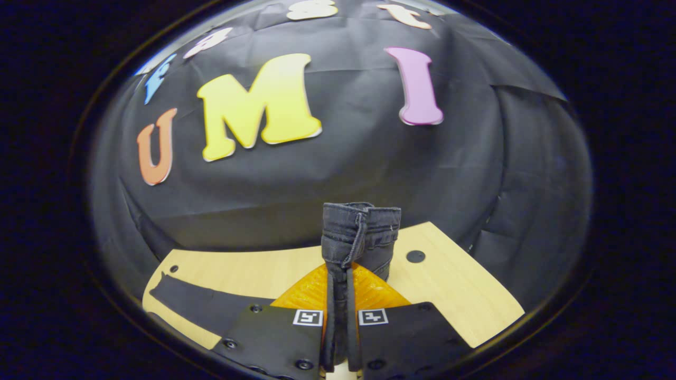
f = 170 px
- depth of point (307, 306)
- About 7.4 centimetres.
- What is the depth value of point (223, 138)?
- About 35.9 centimetres.
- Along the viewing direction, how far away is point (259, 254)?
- About 50.3 centimetres.
